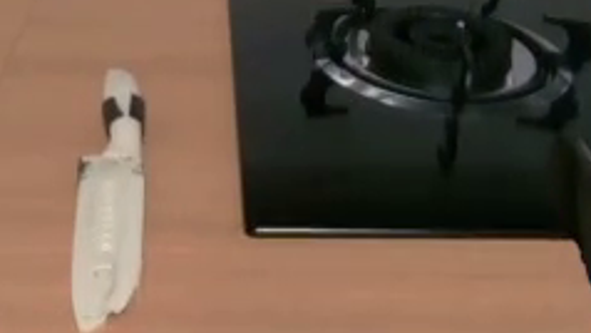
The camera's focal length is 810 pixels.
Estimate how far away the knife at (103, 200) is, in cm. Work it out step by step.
Physical span ~ 4.1 cm
Edges: (78, 199), (142, 203)
Span in the image = sqrt((142 - 78)**2 + (203 - 199)**2) = 64 px
Distance from the camera = focal length * physical span / span in the image = 810 * 4.1 / 64 = 51.9 cm
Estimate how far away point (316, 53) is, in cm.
69.9
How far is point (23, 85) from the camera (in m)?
0.65
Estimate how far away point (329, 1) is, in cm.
80.0
